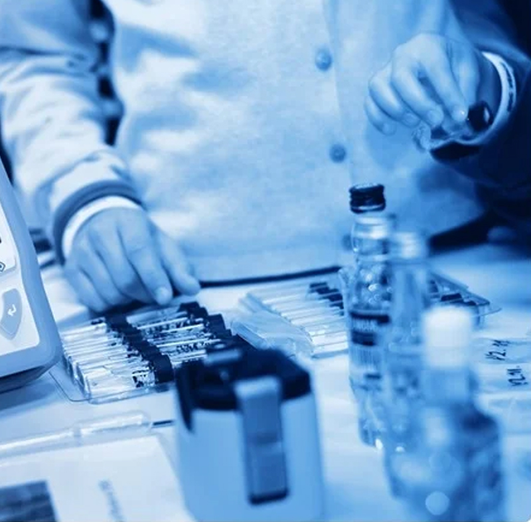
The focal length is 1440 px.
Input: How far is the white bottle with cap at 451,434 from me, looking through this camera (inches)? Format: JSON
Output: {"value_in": 37.6}
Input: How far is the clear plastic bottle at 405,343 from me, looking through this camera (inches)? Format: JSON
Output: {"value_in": 41.1}
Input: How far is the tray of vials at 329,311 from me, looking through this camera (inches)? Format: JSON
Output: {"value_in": 54.0}
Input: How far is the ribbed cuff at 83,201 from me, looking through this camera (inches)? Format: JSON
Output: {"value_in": 61.1}
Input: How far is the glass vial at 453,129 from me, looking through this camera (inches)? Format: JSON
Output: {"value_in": 54.0}
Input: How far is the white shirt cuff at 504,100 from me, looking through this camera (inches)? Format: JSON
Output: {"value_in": 55.9}
